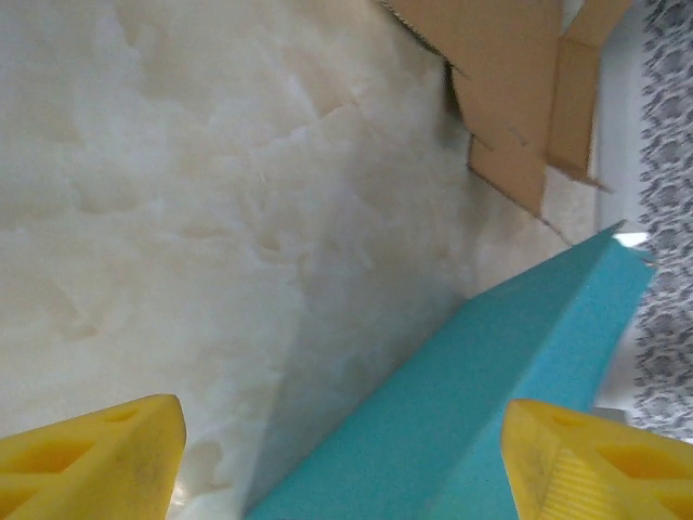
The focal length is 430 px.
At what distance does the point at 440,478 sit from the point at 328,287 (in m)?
0.116

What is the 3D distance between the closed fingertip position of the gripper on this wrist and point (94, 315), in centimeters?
10.7

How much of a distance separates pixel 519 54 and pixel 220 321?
36.2 cm

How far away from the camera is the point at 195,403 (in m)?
0.180

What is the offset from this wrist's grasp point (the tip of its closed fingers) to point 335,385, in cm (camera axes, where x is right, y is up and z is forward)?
(-0.3, -3.4, 14.4)

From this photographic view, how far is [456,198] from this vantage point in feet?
1.051

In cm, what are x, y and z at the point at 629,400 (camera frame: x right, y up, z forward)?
(42.9, -20.2, 62.2)

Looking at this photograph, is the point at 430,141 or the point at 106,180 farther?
the point at 430,141

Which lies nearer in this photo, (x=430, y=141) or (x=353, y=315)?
(x=353, y=315)

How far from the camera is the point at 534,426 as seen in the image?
0.260ft

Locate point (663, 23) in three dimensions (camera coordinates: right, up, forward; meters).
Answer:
(0.439, 0.325, 0.572)

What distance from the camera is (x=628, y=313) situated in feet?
0.677

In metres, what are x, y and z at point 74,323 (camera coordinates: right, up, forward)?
(-0.093, -0.021, 0.147)

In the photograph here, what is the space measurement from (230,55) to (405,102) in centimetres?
12.7

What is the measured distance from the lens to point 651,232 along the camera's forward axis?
0.594 meters

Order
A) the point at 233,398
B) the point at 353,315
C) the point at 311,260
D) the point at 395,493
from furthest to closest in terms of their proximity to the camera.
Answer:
the point at 353,315, the point at 311,260, the point at 233,398, the point at 395,493

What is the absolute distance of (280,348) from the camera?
211 mm

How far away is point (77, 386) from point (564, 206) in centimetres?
49.9

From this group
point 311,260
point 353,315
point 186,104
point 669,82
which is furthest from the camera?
point 669,82

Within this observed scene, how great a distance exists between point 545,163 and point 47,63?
0.427m

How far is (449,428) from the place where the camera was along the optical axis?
0.164m

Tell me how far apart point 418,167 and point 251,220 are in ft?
0.449

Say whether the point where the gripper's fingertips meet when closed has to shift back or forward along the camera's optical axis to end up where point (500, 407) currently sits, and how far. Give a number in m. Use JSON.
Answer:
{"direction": "forward", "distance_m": 0.061}

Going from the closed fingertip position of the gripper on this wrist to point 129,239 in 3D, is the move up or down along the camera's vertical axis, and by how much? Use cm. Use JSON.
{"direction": "up", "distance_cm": 4.3}

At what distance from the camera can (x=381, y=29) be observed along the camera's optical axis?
25.4cm

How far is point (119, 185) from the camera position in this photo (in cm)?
15.6

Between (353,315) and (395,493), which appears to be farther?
(353,315)
